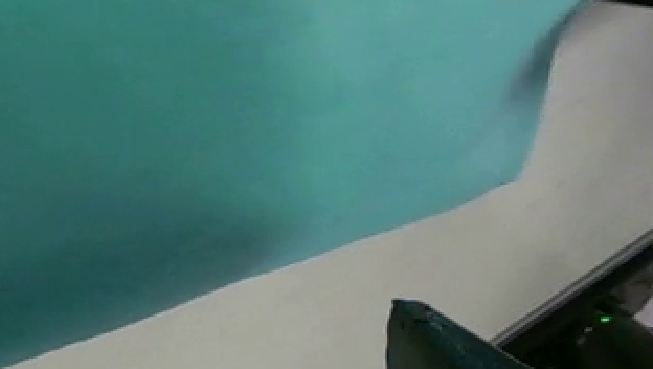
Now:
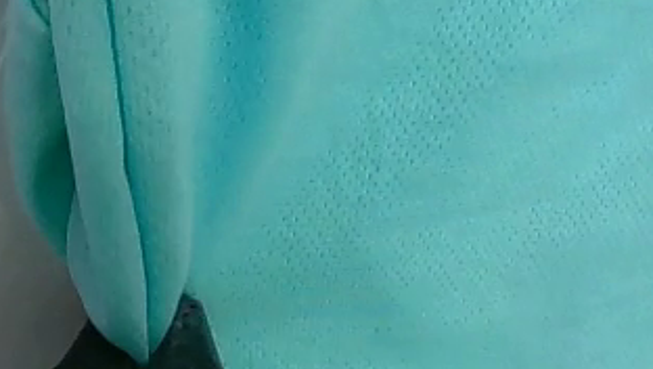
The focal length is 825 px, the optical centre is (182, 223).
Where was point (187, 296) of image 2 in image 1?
moved
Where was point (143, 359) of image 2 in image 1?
on the gripper
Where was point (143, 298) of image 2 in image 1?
moved
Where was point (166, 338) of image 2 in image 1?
on the gripper
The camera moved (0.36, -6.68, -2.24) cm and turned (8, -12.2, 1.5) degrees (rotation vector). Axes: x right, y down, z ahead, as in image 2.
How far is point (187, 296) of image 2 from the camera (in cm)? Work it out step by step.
Same point in image 1: it moved, so can't triangulate
Depth ≈ 14.2 cm
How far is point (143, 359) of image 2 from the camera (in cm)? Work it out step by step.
Same point in image 1: it moves with the camera, so can't triangulate
Depth ≈ 11.1 cm
